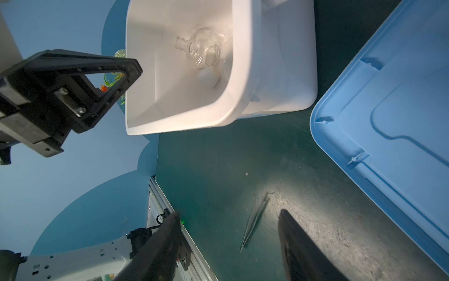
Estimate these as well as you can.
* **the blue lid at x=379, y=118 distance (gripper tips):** 18.4 centimeters
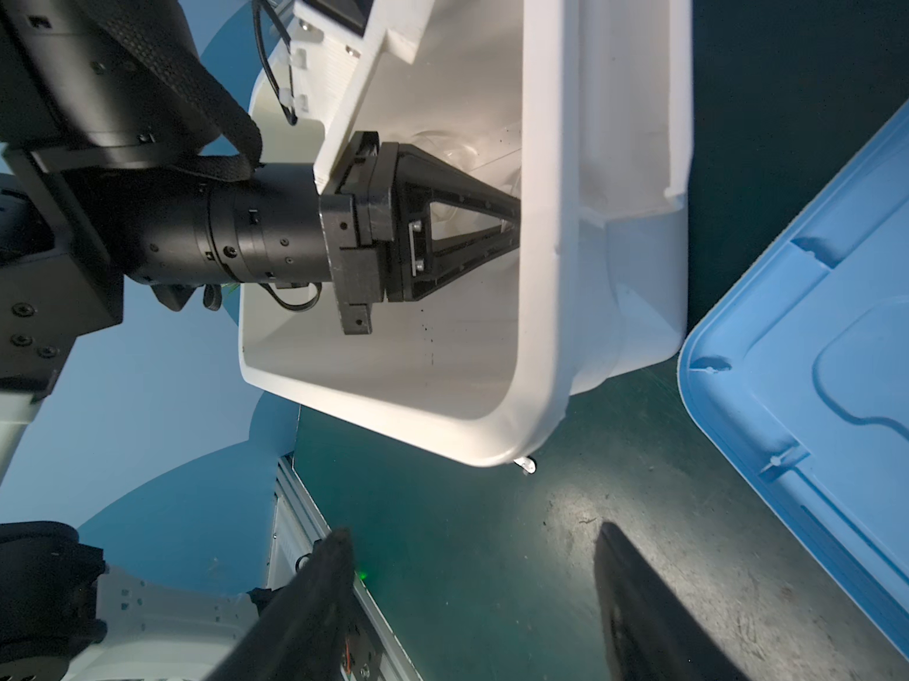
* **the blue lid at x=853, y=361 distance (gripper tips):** 19.9 centimeters
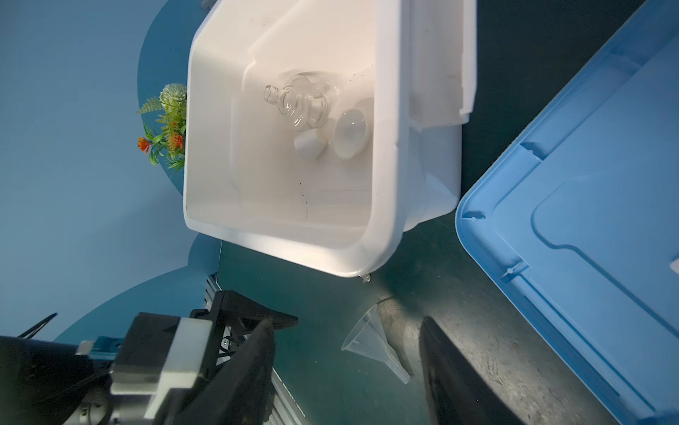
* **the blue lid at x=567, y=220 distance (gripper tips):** 20.1 centimeters
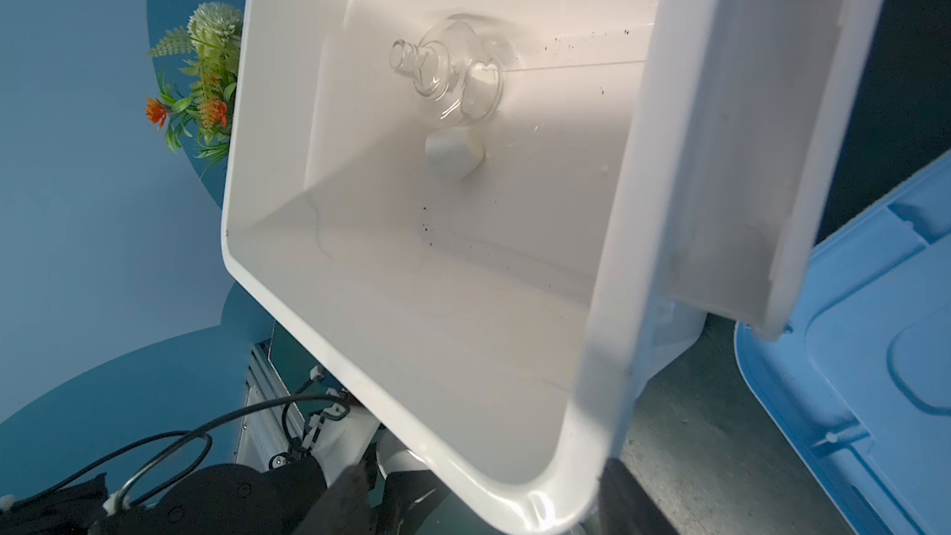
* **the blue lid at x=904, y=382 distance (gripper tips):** 20.7 centimeters
